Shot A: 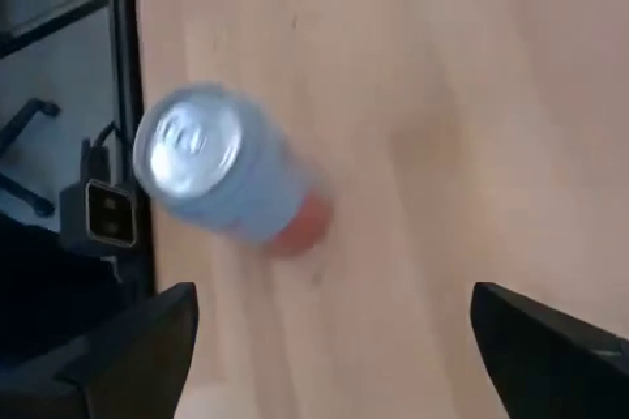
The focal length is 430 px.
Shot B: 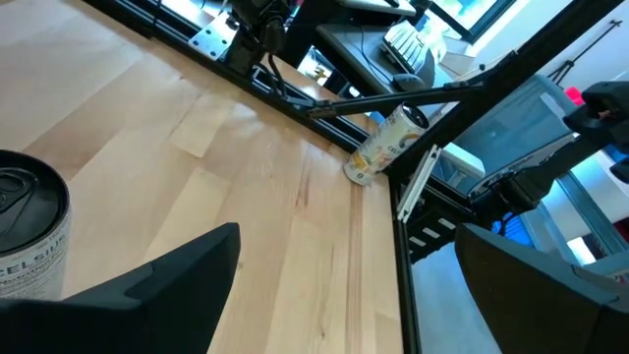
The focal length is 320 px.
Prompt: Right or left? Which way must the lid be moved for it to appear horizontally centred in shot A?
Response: right

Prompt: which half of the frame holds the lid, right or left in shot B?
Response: left

